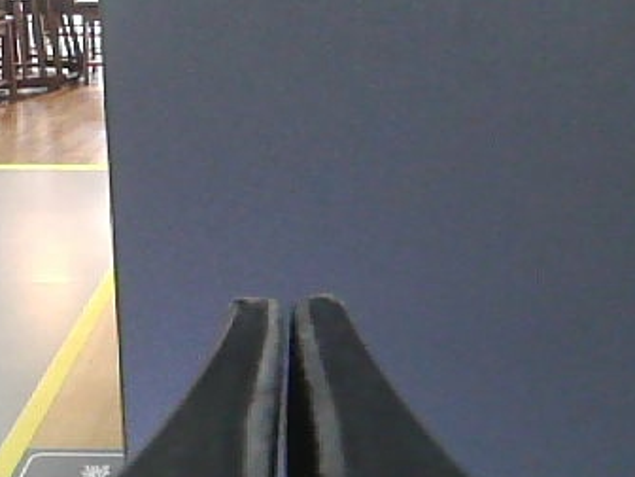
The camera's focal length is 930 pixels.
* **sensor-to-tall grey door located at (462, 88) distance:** 0.497m
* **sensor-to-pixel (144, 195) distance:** 0.522m
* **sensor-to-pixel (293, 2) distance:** 0.482m
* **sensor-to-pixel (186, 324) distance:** 0.550m
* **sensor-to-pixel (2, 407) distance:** 2.044m
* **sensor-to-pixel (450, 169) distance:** 0.515m
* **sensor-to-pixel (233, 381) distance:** 0.094m
